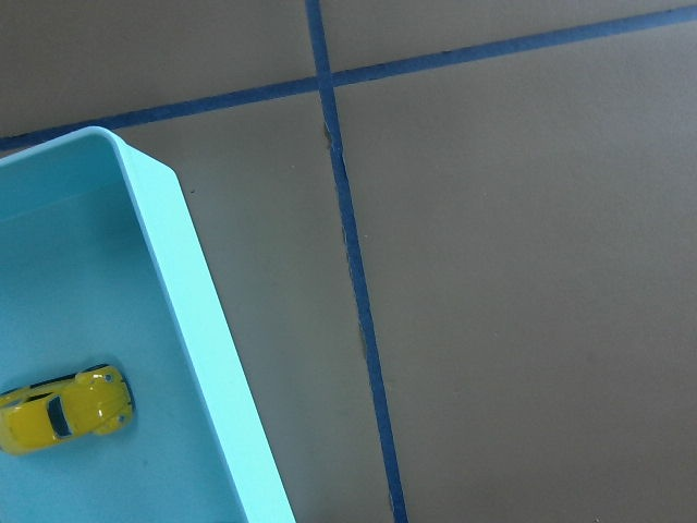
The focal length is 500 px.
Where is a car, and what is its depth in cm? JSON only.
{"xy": [66, 410], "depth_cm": 35.1}
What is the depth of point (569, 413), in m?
0.376
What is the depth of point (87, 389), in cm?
35.6
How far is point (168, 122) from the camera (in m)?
0.365
